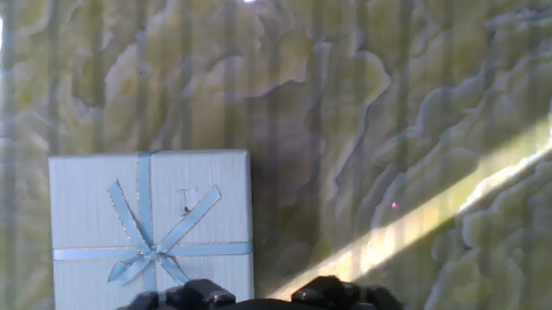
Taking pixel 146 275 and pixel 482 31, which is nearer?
pixel 146 275

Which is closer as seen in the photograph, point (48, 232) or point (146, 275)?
point (146, 275)

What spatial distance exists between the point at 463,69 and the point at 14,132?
1.295 ft

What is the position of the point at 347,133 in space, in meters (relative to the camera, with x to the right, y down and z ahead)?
(0.063, -0.019, 0.405)

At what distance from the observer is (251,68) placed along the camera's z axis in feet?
1.317

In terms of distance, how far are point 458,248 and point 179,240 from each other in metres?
0.248

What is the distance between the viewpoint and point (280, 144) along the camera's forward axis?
404mm

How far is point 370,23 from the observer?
40.3 centimetres

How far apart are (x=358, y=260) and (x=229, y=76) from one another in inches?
7.84

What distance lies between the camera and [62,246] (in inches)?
13.02

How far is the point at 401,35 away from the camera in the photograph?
404 mm

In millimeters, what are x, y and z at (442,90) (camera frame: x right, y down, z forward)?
(147, -56, 407)

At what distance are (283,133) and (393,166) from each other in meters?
0.102

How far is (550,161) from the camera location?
0.414 m

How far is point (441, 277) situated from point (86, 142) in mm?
336

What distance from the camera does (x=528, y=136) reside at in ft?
1.352

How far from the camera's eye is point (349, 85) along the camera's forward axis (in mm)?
404

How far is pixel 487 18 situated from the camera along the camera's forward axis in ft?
1.335

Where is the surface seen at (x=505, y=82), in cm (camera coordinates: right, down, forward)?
(20.3, -6.4, 40.9)

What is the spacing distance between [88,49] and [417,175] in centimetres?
30.7
